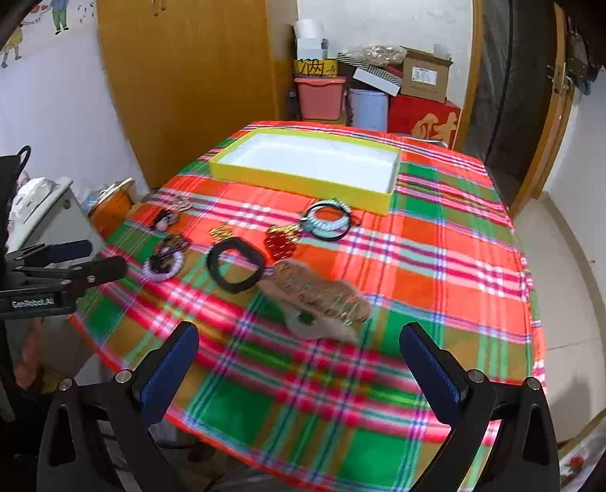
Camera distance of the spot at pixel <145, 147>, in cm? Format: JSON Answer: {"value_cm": 95.7}
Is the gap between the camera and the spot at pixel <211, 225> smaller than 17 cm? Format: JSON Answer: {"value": false}
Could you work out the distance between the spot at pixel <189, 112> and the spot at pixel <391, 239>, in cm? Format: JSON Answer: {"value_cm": 96.0}
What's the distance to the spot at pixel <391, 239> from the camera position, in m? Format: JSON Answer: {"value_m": 0.264}
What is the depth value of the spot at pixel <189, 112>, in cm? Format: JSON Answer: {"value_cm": 81.2}
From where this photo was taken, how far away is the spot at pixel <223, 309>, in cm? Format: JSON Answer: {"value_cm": 21.3}
